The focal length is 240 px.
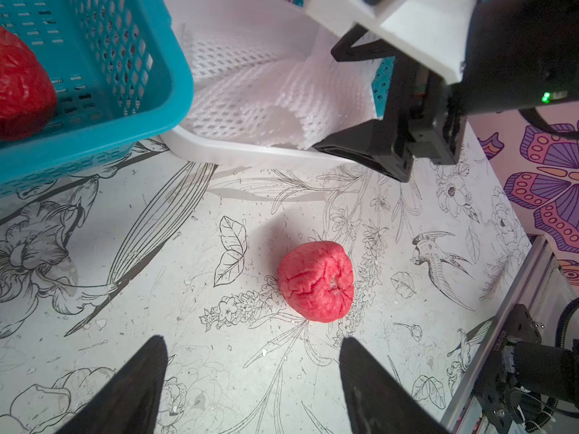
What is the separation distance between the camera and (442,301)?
1.300ft

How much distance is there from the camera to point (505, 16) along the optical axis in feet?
0.46

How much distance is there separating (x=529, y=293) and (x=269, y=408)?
21.72 inches

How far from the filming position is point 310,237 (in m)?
0.30

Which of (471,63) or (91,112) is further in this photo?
(91,112)

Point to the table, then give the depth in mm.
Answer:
(182, 263), 215 mm

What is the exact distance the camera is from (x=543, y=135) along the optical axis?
1.773ft

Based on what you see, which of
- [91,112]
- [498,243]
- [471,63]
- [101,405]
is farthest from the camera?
[498,243]

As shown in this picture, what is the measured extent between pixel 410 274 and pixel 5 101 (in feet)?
1.47

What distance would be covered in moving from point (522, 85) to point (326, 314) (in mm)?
182

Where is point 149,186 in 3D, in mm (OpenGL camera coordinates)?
(-132, 27, -212)

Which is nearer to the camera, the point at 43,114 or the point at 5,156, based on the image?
the point at 5,156

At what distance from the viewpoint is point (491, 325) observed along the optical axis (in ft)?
1.47

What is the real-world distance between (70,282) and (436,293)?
44.7 centimetres

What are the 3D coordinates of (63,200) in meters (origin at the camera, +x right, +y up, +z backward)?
(-0.185, 0.012, -0.174)

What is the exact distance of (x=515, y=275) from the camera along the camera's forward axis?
52.0 cm

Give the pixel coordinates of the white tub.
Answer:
[239,150]

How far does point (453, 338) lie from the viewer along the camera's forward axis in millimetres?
392

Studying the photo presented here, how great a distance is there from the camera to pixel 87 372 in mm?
165
